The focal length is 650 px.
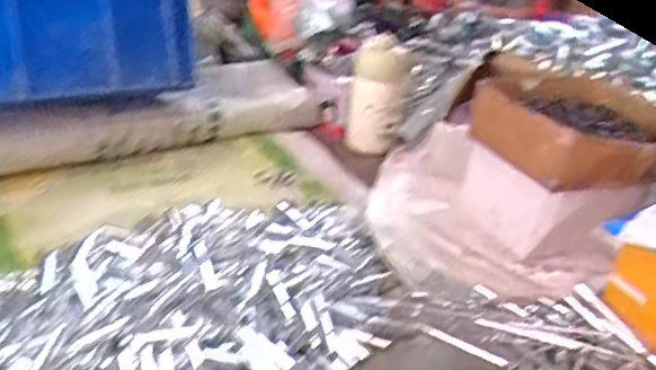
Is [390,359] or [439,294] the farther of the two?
[439,294]

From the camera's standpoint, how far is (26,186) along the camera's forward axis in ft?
2.28

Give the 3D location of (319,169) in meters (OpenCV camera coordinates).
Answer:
(-0.011, -0.019, 0.829)

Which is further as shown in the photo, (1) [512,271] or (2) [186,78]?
(2) [186,78]

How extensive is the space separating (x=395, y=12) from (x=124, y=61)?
1.808 ft

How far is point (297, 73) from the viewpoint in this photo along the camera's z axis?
3.029 feet

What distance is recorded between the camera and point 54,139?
723mm

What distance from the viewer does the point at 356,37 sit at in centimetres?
103.2

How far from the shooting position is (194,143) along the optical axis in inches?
31.53

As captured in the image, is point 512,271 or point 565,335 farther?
point 512,271

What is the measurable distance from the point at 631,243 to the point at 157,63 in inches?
20.33

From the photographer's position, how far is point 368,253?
0.61 m

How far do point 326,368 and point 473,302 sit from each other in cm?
16.1

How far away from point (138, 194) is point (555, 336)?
454 millimetres

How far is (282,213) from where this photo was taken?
652mm

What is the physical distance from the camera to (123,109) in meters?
0.74

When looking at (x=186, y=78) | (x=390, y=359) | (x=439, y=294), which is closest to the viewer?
(x=390, y=359)

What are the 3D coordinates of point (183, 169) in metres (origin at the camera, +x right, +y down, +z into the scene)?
(-0.170, -0.018, 0.758)

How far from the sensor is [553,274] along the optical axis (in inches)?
25.09

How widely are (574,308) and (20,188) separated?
1.857 ft

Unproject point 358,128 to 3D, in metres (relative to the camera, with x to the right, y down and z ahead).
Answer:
(0.041, -0.075, 0.848)

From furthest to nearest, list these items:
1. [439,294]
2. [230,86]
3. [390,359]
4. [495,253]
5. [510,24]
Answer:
[510,24] → [230,86] → [495,253] → [439,294] → [390,359]

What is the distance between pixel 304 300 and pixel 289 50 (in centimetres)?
49.0
